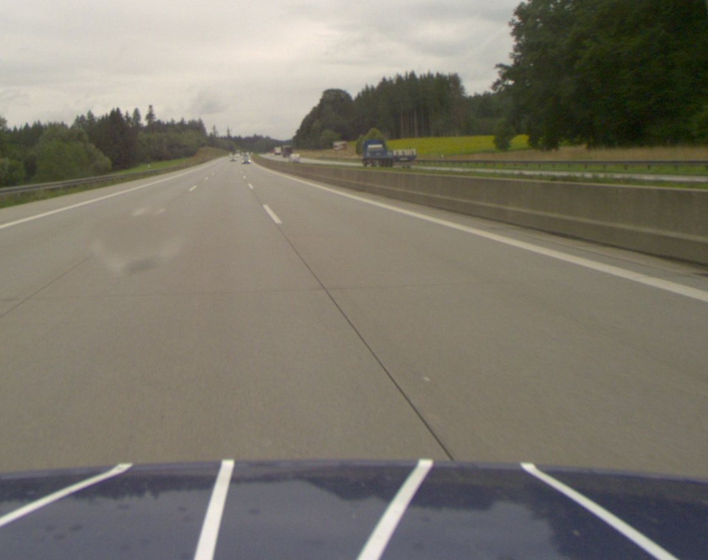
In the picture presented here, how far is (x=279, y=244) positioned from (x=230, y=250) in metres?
1.07

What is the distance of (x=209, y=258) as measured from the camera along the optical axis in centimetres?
998

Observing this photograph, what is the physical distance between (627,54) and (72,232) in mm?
70973

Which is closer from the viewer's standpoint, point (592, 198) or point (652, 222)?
point (652, 222)

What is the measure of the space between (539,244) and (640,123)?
7651 centimetres

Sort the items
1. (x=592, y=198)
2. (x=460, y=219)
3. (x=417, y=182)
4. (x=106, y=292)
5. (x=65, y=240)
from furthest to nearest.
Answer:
(x=417, y=182) > (x=460, y=219) > (x=65, y=240) > (x=592, y=198) > (x=106, y=292)

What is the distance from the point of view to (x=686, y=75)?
64497mm

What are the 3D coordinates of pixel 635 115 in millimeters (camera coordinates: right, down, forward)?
(32097, -20092, 75598)

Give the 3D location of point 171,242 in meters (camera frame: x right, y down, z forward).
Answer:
(-3.88, -0.76, 11.86)

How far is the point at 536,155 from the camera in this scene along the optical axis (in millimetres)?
59807

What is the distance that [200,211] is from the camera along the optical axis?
18.6 metres

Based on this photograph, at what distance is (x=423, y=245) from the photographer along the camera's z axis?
36.9 feet

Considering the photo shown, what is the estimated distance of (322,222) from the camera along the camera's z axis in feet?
49.8

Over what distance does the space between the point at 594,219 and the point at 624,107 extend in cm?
7181

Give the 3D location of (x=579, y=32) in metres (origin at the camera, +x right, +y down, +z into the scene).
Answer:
(26.48, -30.29, 74.07)

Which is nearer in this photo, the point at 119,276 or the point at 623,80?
the point at 119,276

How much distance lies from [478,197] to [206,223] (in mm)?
6998

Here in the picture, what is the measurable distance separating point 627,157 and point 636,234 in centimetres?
3845

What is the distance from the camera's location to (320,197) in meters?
23.9

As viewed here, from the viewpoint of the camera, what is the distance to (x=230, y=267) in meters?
9.18

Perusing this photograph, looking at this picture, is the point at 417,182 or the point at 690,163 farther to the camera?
the point at 690,163

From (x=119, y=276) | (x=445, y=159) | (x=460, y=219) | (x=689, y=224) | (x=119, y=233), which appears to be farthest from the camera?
(x=445, y=159)

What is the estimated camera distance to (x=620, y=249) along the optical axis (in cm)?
1031
